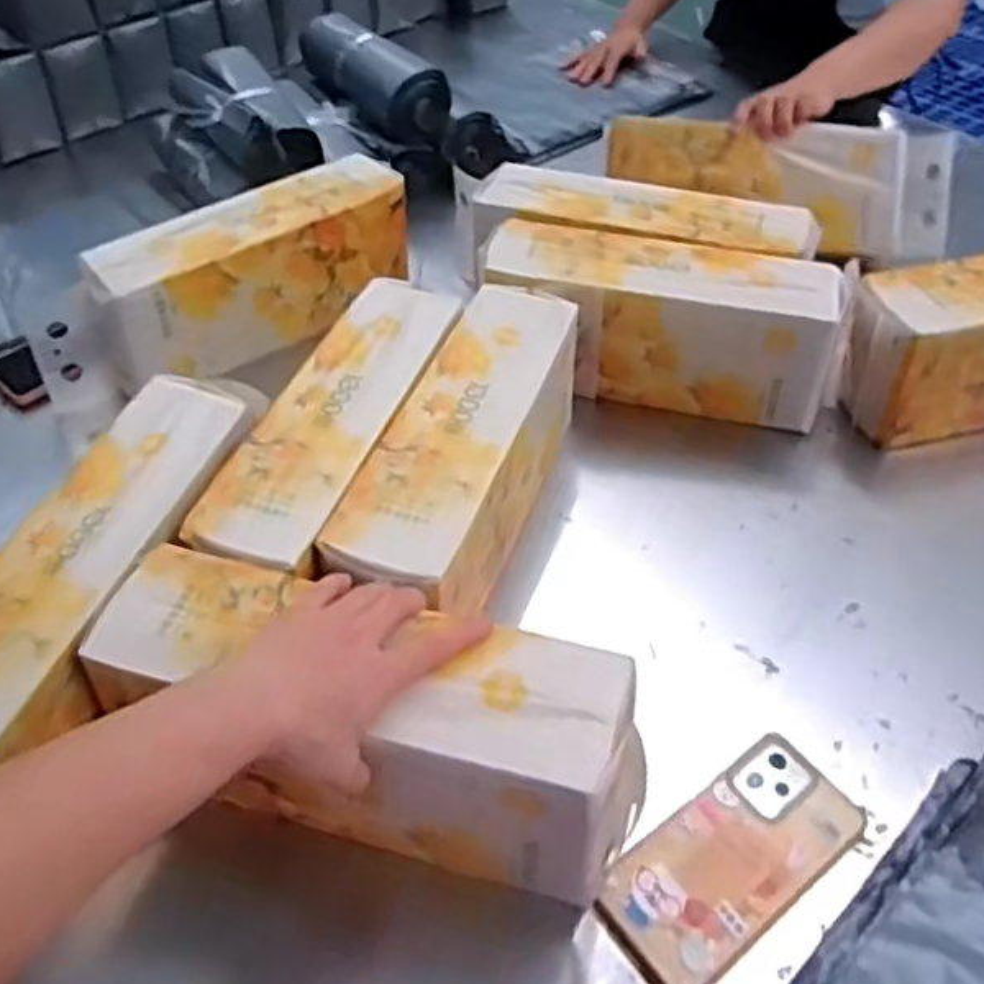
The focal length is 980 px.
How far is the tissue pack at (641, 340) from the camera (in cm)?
89.4
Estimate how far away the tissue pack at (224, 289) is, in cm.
96.0
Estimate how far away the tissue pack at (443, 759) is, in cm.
58.5
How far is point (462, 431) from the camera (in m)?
0.702
